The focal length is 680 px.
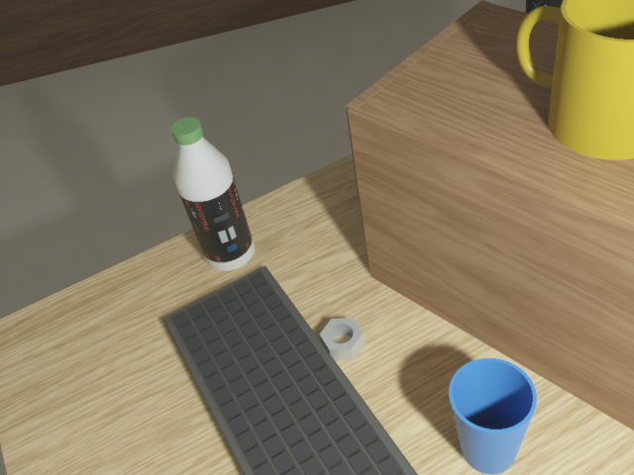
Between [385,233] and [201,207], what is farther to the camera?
[201,207]

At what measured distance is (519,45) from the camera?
0.542 metres

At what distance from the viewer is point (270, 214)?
863 mm

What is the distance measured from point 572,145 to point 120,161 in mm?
2214

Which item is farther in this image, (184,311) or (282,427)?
(184,311)

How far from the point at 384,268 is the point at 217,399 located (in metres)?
0.221

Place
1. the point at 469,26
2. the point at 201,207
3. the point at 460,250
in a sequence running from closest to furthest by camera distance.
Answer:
the point at 460,250
the point at 469,26
the point at 201,207

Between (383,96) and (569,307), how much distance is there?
0.241 m

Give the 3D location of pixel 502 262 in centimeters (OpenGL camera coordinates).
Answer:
(15.9, -2.2, -58.4)

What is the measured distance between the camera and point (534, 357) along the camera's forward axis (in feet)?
2.094

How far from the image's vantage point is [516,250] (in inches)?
22.08

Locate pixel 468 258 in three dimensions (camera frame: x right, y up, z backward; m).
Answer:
(0.136, -0.019, -0.615)

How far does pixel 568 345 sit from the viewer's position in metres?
0.591

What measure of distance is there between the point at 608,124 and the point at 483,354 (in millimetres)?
274

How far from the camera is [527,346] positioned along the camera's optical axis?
63.5cm

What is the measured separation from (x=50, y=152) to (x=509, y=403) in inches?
95.12

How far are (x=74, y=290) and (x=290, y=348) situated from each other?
11.65 inches

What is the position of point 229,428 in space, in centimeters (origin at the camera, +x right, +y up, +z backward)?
(-8.3, -18.1, -64.4)

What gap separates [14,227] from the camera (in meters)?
2.353

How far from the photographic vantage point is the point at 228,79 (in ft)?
9.211

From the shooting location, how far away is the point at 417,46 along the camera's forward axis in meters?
2.773

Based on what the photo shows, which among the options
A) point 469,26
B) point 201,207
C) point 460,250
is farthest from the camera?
point 201,207

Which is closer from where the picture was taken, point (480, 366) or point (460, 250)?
point (480, 366)
